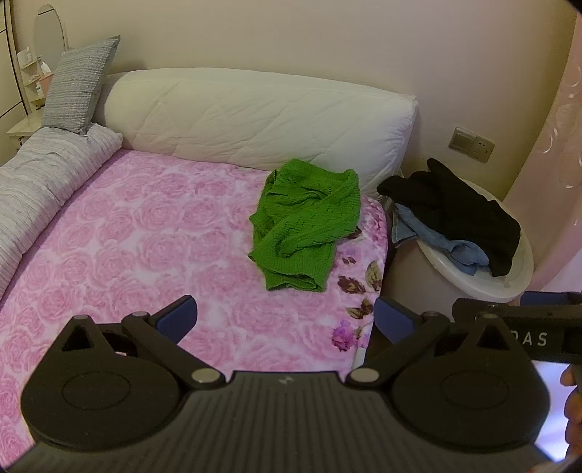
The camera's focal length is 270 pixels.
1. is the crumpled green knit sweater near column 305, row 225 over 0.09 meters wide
Yes
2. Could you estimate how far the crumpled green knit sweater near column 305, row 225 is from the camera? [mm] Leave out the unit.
600
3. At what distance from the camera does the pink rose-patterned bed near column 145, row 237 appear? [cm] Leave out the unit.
62.5
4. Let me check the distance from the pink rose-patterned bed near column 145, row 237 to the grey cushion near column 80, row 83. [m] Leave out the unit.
0.689
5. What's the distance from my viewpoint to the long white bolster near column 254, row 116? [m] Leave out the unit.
0.719
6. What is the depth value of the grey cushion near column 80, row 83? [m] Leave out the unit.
0.666
